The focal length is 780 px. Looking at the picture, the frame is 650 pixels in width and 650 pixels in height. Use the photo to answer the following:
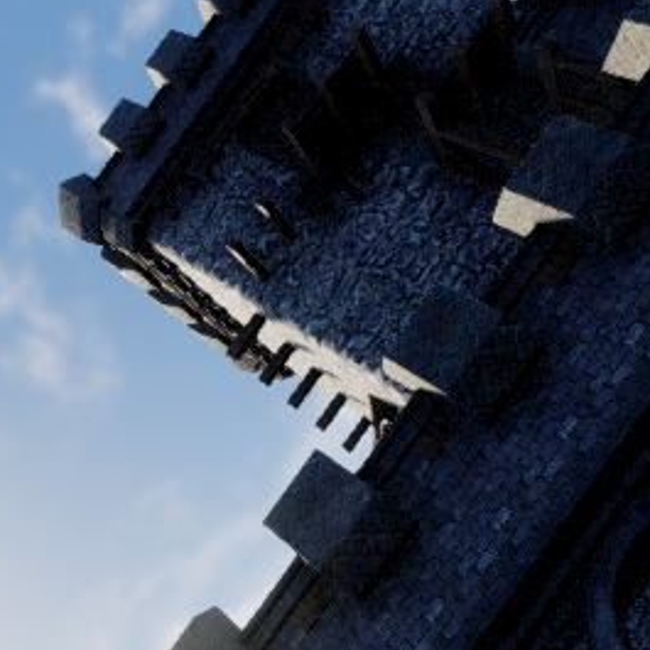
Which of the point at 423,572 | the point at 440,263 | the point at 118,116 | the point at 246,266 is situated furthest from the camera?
the point at 118,116

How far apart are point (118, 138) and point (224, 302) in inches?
222

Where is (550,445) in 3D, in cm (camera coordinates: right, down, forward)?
(299, 165, 1050)

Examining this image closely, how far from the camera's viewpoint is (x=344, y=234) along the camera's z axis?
20064 millimetres

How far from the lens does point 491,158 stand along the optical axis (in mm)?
19266

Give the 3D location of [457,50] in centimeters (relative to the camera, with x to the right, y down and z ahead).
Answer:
(275, -565, 1789)

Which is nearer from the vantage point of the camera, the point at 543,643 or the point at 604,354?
the point at 543,643

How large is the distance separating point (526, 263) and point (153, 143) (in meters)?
15.0

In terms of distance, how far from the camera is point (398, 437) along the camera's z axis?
11.5m

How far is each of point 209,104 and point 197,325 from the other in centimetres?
905

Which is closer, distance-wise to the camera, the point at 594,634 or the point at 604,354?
the point at 594,634

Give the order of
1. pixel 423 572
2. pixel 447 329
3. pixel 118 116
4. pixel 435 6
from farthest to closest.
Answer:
pixel 118 116
pixel 435 6
pixel 447 329
pixel 423 572

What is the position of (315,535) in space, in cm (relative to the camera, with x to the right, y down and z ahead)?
(-14, 298, 1066)

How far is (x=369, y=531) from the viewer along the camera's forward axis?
413 inches

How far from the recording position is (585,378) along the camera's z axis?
35.2 feet

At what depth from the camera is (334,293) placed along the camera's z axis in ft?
63.6

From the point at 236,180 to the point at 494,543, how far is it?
48.5ft

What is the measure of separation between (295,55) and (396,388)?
1098cm

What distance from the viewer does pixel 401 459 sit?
36.7 ft

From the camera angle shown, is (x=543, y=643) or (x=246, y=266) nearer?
(x=543, y=643)

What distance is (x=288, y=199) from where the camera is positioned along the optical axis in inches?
840

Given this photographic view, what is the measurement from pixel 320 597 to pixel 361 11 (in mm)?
17579

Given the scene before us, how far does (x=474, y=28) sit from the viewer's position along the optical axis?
69.7 feet
